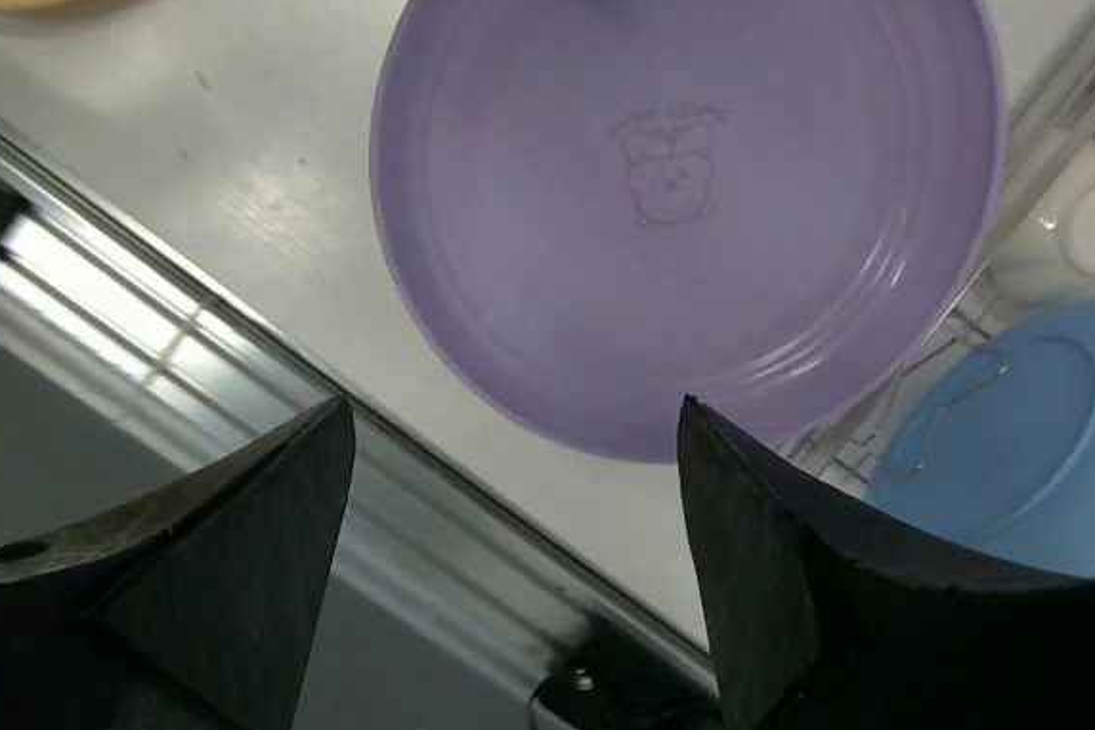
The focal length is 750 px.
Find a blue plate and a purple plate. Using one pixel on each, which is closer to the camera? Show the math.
Blue plate: pixel (1009, 463), depth: about 31.9 cm
Purple plate: pixel (687, 148), depth: about 25.3 cm
Compare the depths: 25.3 < 31.9
Closer: purple plate
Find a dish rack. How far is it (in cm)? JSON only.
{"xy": [1082, 90], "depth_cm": 40.6}
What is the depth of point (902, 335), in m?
0.26
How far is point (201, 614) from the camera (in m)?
0.09
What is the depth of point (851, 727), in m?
0.07
